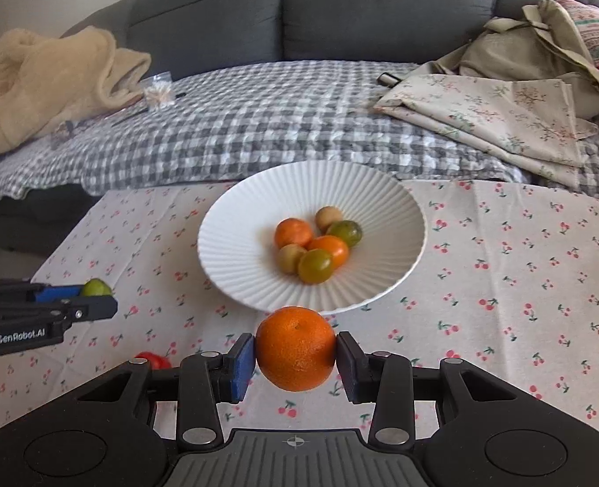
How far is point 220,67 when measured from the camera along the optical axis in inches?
34.38

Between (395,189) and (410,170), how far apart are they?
69 mm

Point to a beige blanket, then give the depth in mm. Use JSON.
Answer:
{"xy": [45, 88], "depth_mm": 817}

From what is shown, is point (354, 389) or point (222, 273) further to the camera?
point (222, 273)

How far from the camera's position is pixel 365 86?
577 mm

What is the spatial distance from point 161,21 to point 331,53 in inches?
24.23

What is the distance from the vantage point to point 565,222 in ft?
0.950

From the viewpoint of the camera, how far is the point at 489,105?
1.442 feet

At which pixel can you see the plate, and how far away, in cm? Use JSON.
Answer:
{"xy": [243, 216], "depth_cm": 35.0}

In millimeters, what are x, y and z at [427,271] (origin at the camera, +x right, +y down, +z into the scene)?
(121, 25, 296)

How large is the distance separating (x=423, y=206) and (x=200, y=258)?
0.251m

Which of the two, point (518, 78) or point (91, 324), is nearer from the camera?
point (91, 324)

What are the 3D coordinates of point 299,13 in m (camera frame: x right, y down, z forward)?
(0.002, -0.641, 0.756)

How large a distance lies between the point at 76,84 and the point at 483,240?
125.6 cm

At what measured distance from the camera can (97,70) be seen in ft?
2.801

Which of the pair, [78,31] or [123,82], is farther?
[78,31]

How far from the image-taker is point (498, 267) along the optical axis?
28.1 centimetres

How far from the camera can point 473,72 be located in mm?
542

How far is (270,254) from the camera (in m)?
0.327
